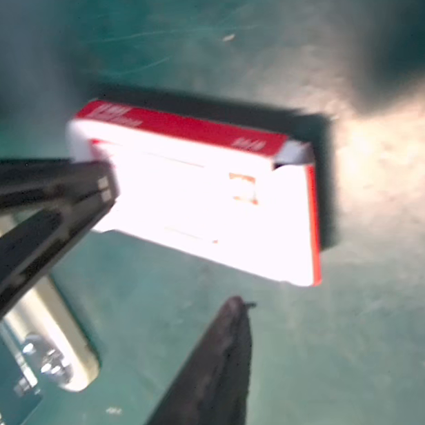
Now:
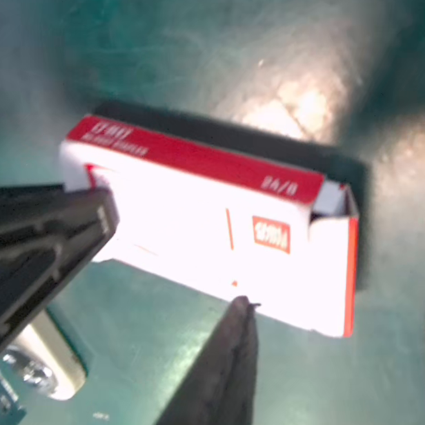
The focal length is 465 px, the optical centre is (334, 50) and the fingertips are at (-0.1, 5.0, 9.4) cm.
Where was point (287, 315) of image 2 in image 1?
[263, 272]
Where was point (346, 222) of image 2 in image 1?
[302, 168]
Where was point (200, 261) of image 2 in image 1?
[188, 222]
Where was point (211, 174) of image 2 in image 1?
[192, 138]
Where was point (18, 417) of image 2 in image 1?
[35, 400]
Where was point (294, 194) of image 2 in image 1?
[260, 149]
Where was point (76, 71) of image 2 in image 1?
[83, 61]
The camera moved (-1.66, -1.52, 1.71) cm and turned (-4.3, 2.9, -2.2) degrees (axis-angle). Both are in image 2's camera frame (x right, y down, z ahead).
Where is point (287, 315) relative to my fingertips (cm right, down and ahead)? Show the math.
In image 1: (263, 272)
Lens distortion: small
Without the rotation = (263, 272) rotated by (4.3, -2.9, 2.2) degrees = (234, 229)
Shift in y = 229 - 315 = -86 px
Pixels from centre = 229 - 50 = 179 px
Depth = (focal length * move down - pixels from centre * move ahead) / shift = (465 * (-1.52) - 179 * 1.71) / (-86) = (-706.8 - 306.09) / (-86) = -1012.89 / (-86) = 11.8 cm
Right of the camera ~ -1.2 cm
Down from the camera ~ 6.4 cm
From the fingertips = (right, down, depth) - fingertips = (-1.2, 6.4, 11.8) - (-0.1, 5.0, 9.4) = (-1.1, 1.4, 2.4) cm
Between the fingers? no
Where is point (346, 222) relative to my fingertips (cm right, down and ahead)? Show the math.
In image 1: (302, 168)
Lens distortion: small
Without the rotation = (302, 168) rotated by (4.3, -2.9, 2.2) degrees = (275, 130)
Shift in y = 130 - 222 = -92 px
Pixels from centre = 130 - 50 = 80 px
Depth = (focal length * move down - pixels from centre * move ahead) / shift = (465 * (-1.52) - 80 * 1.71) / (-92) = (-706.8 - 136.8) / (-92) = -843.6 / (-92) = 9.2 cm
Right of the camera ~ 0.2 cm
Down from the camera ~ 3.2 cm
From the fingertips = (right, down, depth) - fingertips = (0.2, 3.2, 9.2) - (-0.1, 5.0, 9.4) = (0.3, -1.8, -0.2) cm
Between the fingers? maybe
